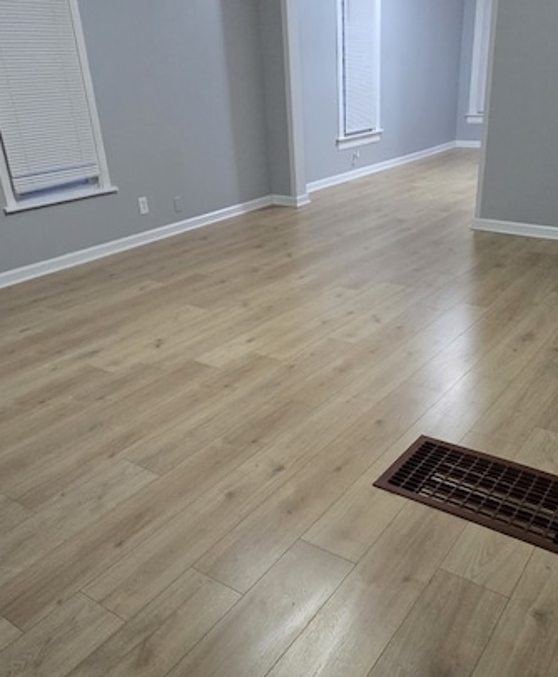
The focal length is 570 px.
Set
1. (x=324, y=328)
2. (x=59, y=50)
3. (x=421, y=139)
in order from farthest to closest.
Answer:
(x=421, y=139), (x=59, y=50), (x=324, y=328)

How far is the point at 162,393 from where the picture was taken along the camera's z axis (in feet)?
8.30

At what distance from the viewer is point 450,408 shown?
2.25 meters

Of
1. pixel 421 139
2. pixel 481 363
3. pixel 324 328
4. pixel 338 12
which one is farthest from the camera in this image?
pixel 421 139

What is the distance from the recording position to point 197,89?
4.70 metres

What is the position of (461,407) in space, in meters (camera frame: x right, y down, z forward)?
(0.74, 0.27, 2.25)

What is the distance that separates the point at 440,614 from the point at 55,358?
2195 mm

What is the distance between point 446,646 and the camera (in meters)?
1.33

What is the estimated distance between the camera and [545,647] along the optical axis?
130 cm

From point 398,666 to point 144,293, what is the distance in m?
2.81

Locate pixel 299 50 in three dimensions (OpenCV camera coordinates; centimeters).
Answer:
(21, -260, 513)

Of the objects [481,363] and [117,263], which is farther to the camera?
[117,263]

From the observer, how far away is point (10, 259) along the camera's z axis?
12.8 feet

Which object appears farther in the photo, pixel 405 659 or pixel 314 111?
pixel 314 111

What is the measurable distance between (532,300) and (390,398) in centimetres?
137

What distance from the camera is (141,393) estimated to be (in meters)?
2.55

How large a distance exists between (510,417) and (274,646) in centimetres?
127

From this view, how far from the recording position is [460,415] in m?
2.20

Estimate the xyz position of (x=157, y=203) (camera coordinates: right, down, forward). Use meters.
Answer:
(-0.94, -1.08, 4.66)

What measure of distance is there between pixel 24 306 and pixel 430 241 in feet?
9.33

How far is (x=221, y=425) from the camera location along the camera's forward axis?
7.43 ft

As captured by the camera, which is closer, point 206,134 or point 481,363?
point 481,363

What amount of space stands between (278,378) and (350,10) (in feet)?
16.5
